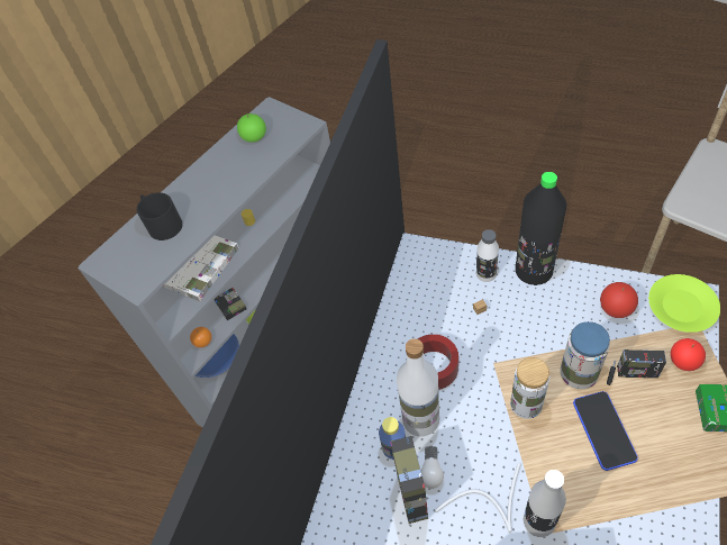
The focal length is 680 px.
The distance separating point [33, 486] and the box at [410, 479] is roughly one hundred eighty centimetres.
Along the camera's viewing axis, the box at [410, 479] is one hundred fourteen centimetres out.
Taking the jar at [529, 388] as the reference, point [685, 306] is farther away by twenty-one centimetres.
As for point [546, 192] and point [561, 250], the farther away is point [561, 250].
